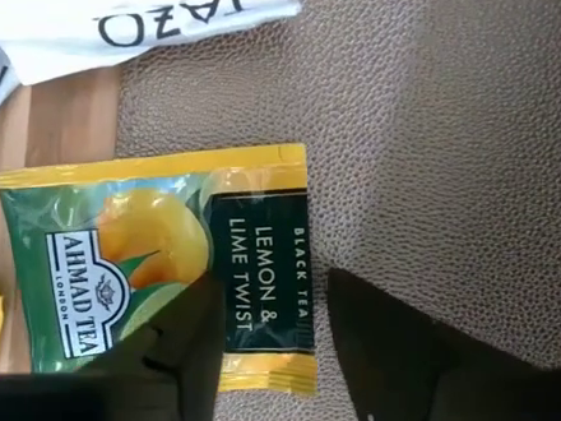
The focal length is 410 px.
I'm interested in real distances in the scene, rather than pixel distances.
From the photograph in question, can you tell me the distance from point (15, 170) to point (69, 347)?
43 millimetres

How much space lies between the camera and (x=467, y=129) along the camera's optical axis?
0.092 m

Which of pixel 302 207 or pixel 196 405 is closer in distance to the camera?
pixel 196 405

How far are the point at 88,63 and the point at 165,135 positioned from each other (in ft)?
0.069

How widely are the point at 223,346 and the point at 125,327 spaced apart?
0.024 metres

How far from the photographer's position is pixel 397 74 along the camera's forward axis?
8.9cm

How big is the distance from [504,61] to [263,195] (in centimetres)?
5.7

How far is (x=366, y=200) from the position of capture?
0.293ft

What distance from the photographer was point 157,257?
0.305 feet

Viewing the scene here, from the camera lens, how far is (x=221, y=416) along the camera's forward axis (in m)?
0.099

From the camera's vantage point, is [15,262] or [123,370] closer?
[123,370]

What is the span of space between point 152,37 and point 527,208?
3.38 inches

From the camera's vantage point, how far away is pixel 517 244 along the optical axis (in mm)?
92

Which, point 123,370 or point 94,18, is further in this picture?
point 94,18

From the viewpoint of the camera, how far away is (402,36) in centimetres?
8.8

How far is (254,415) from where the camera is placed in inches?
3.90

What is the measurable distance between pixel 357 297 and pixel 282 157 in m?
0.034

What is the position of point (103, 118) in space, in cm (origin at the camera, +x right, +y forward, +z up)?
(-3.9, 8.8, 2.0)

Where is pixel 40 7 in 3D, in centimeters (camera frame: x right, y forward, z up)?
(-4.8, 7.9, 4.1)

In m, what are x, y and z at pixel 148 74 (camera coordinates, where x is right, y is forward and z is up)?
(-0.028, 0.087, 0.029)

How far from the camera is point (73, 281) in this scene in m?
0.092
